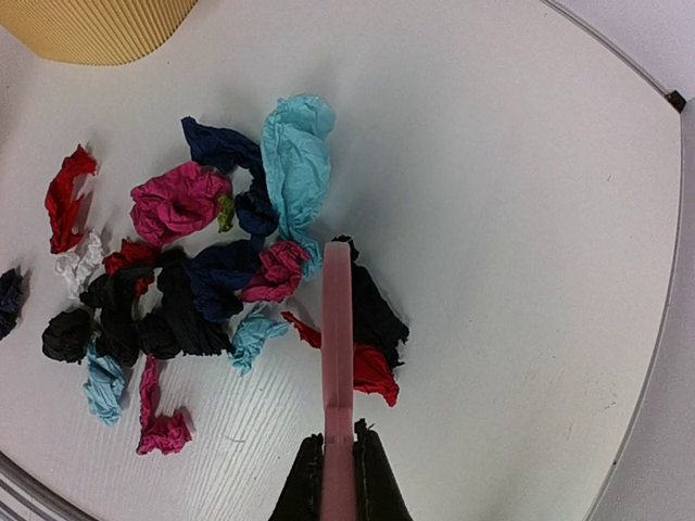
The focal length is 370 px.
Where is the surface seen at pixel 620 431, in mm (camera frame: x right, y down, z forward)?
(302, 183, 294)

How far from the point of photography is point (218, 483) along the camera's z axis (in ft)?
0.819

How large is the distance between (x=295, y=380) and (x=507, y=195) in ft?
0.760

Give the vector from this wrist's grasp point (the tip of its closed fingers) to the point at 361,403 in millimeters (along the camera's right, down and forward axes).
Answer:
(17, 55, 175)

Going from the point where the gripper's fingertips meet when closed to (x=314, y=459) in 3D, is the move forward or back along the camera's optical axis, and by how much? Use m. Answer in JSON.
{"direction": "back", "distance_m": 0.017}

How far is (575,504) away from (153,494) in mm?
409

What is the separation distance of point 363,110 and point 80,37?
0.251 meters

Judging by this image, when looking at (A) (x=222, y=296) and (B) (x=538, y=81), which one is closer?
(A) (x=222, y=296)

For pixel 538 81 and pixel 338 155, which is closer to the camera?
pixel 338 155

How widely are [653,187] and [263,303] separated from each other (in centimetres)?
44.4

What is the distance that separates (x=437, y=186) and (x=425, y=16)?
0.183 meters

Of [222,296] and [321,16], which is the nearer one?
[222,296]

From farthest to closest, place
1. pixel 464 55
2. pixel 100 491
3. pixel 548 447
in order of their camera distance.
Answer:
pixel 464 55 > pixel 548 447 > pixel 100 491

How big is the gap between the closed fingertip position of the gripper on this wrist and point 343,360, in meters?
0.029

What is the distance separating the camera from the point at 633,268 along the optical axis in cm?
31.0

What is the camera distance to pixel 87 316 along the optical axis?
0.248 meters

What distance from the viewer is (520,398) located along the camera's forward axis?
0.283 metres

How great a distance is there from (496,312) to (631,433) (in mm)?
252

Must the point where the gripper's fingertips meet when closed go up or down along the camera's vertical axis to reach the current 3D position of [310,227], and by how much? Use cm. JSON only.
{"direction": "up", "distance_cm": 7.7}

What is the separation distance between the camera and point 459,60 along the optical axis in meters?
0.308

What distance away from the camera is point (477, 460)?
0.899 ft

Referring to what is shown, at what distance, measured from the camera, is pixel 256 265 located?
256 millimetres

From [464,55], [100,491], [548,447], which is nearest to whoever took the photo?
[100,491]

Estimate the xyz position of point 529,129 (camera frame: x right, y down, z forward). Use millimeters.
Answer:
(180, -125, 309)

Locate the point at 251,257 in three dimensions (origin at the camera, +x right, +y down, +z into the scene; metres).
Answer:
(-0.063, -0.002, 0.260)

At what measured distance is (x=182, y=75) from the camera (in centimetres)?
27.7

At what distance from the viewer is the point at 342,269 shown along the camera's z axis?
126 mm
